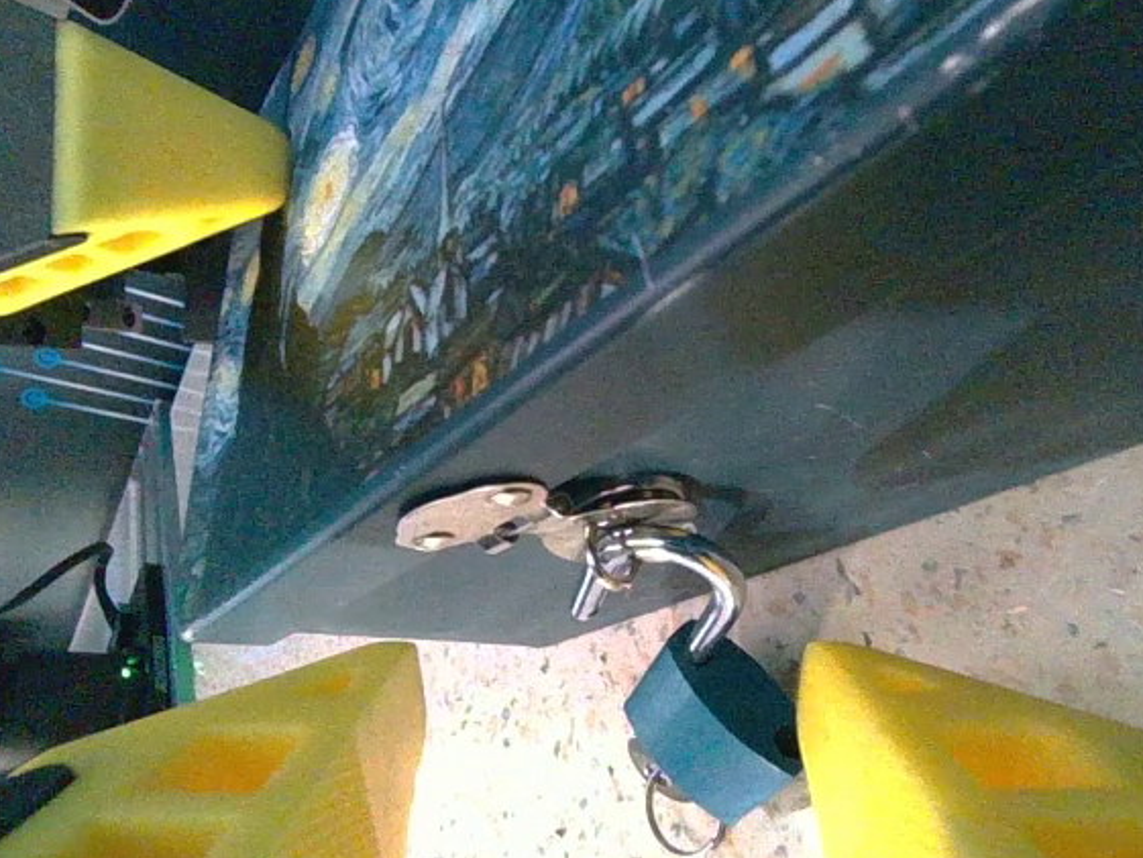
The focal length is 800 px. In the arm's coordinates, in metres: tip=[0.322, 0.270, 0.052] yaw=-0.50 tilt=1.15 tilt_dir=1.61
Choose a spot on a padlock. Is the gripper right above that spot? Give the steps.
Padlock: at (710, 718)
Where the gripper would land: (769, 692)
Error right in the image ≈ -0.005 m
Error up in the image ≈ -0.003 m
Image right, in the arm's axes = (cos(yaw), sin(yaw)) = (cos(-0.50), sin(-0.50)) = (0.878, -0.479)
Image up, in the arm's axes = (-sin(yaw), cos(yaw)) = (0.479, 0.878)
Move = error right × image right + error up × image up = -0.005 × (0.878, -0.479) + (-0.003) × (0.479, 0.878) = (-0.006, 0.000) m
Goal = tip + move = (0.322, 0.270) + (-0.006, 0.000) = (0.316, 0.270) m
Distance to move = √((-0.006)² + 0.000²) = 0.006 m
Lined up (within 0.02 m)? 0.006 < 0.02, so yes
